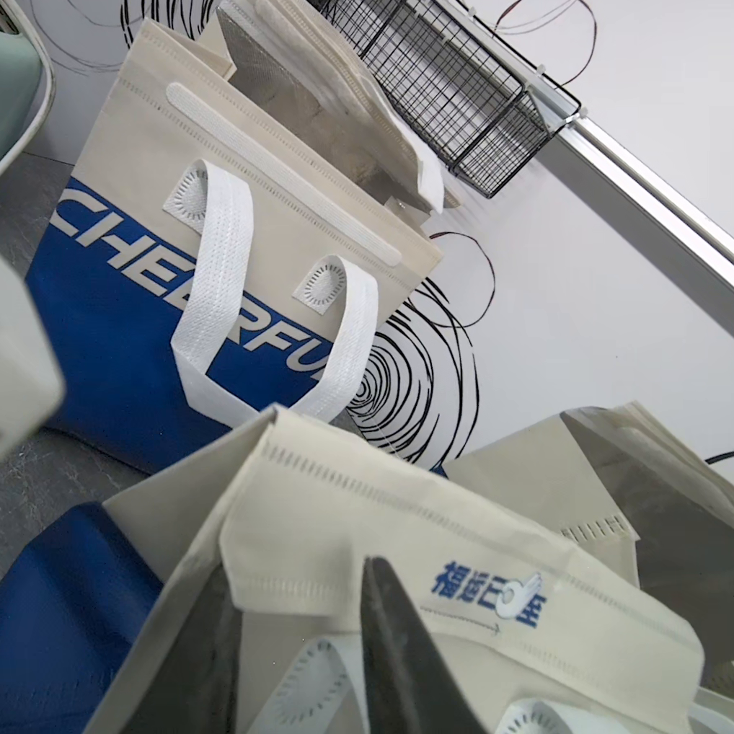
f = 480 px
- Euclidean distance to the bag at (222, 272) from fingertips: 5.7 inches
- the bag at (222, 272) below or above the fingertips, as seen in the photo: above
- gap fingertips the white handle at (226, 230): 6.1 inches
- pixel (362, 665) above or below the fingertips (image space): below
